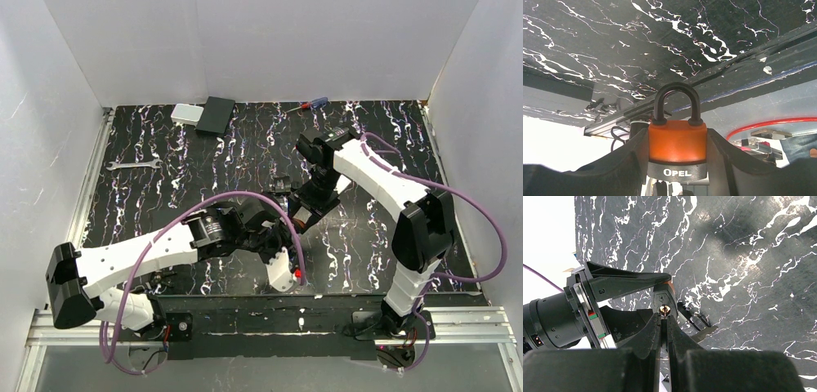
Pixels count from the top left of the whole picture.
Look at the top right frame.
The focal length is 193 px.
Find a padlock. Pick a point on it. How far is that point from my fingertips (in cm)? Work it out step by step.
Where the fingertips would meet: pixel (679, 132), depth ≈ 14.9 cm
Padlock: pixel (677, 143), depth ≈ 13.4 cm
Ahead = object depth − fingertip depth = 13.4 − 14.9 = -1.5 cm
Right of the fingertips ≈ -0.1 cm
Down from the fingertips ≈ 0.6 cm
Distance = √(ahead² + right² + down²) = √((-1.5)² + (-0.1)² + 0.6²) = 1.6 cm
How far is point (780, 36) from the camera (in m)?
0.25
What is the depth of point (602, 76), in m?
0.35
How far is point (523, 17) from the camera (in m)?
0.23
